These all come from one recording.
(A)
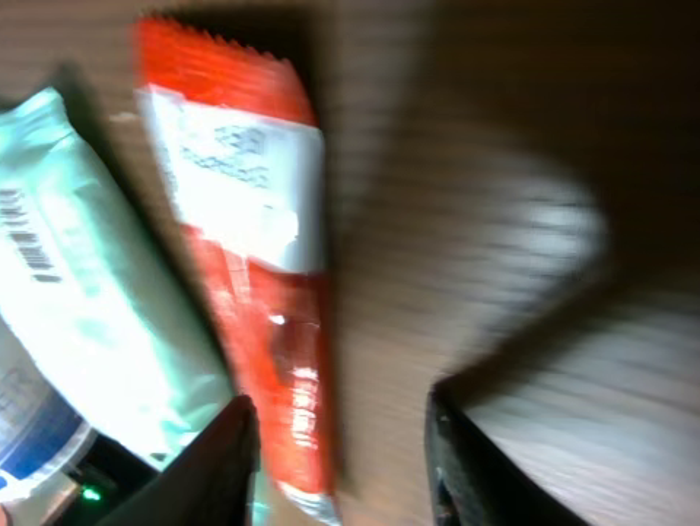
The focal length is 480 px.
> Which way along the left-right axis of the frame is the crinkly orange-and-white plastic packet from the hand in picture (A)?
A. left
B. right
A
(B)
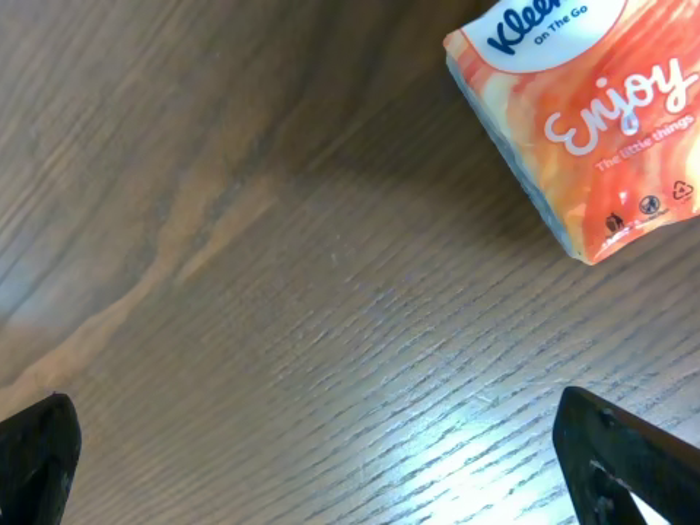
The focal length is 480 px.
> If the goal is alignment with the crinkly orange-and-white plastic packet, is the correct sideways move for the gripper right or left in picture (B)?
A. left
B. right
B
